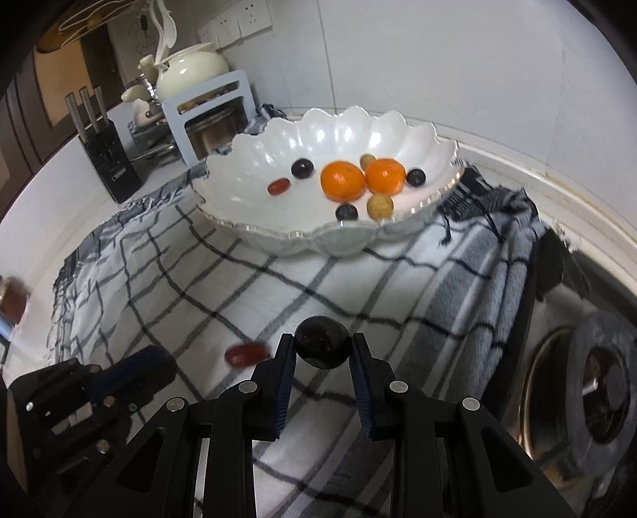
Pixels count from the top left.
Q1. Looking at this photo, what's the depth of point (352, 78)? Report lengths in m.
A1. About 0.287 metres

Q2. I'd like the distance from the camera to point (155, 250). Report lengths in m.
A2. About 0.277 metres

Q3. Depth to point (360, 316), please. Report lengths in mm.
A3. About 175 millimetres

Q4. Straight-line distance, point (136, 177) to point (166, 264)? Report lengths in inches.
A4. About 16.1 inches

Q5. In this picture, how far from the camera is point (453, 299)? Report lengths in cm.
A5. About 16.5 centimetres

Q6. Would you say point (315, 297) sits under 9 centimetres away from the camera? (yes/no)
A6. No

